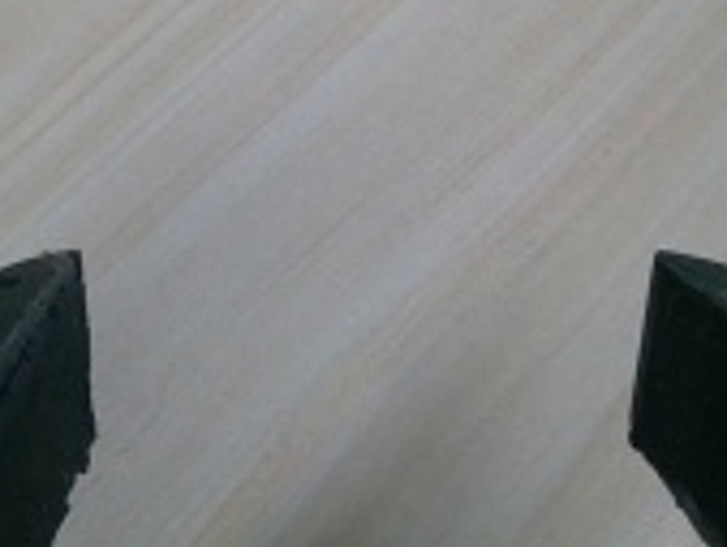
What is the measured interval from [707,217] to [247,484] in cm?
10.1

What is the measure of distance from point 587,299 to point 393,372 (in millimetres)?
39

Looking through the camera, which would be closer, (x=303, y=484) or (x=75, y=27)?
(x=303, y=484)

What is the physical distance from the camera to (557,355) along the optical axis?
0.554 ft

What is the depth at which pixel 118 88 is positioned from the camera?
18.5 cm

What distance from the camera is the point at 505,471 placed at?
0.159 meters

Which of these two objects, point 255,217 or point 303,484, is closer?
point 303,484

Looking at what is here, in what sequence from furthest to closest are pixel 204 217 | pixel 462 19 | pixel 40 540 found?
1. pixel 462 19
2. pixel 204 217
3. pixel 40 540

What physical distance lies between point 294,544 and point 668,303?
0.254 feet

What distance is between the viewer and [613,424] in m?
0.164

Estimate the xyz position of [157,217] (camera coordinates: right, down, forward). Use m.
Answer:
(-0.039, -0.010, 0.173)

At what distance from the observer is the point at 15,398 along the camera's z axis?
7.6cm

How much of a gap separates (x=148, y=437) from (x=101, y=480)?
1.0 cm

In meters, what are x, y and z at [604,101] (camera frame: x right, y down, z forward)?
(0.049, -0.035, 0.194)

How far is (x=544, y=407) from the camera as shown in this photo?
164 millimetres

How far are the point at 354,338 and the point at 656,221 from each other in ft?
0.207

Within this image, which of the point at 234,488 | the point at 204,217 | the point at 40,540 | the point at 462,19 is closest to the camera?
the point at 40,540

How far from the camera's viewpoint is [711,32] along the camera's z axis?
20.5 centimetres

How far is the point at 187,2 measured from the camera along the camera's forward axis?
196mm

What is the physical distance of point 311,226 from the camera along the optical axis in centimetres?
17.5

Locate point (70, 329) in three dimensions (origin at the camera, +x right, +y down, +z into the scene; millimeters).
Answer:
(-31, 6, 95)

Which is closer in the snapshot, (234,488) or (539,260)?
(234,488)

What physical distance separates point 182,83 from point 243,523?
0.088m
